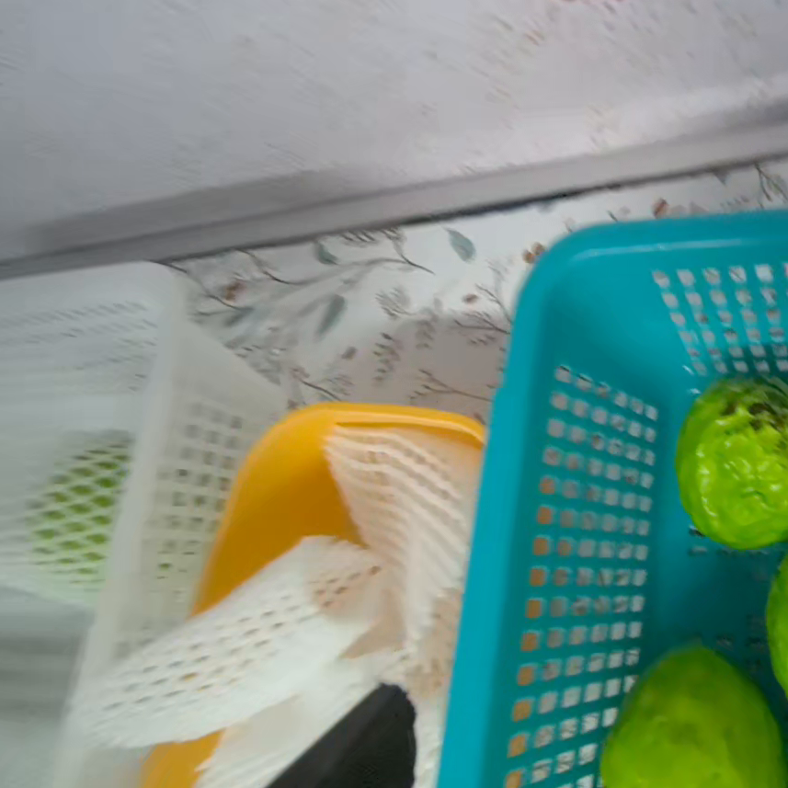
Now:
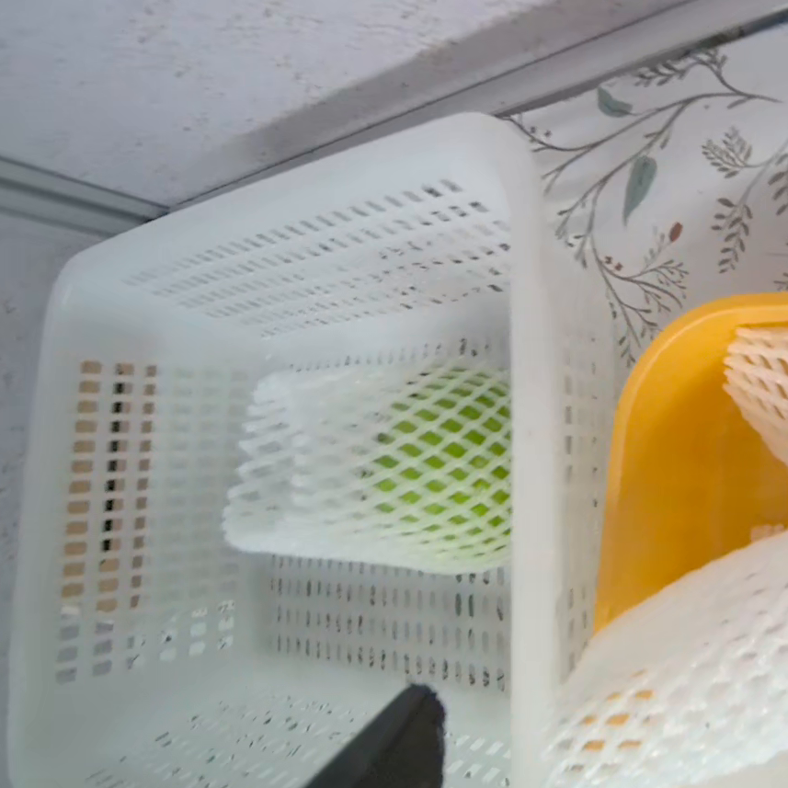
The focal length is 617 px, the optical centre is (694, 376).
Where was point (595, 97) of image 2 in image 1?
[313, 247]
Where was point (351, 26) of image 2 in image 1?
[123, 167]
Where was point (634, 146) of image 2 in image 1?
[334, 288]
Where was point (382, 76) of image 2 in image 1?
[154, 203]
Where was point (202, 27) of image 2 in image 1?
out of view
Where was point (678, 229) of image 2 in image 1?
[352, 351]
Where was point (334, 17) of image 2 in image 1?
[107, 159]
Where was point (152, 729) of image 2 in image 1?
out of view
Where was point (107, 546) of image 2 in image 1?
out of view
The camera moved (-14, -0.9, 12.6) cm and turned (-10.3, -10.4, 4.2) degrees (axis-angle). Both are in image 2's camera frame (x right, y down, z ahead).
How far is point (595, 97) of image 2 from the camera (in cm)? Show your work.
Match in image 1: (313, 247)
Lens distortion: small, but non-square pixels can throw off triangulation
Estimated depth ≈ 32.3 cm
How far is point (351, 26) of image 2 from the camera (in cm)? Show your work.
Match in image 1: (123, 167)
Lens distortion: small, but non-square pixels can throw off triangulation
Estimated depth ≈ 34.5 cm
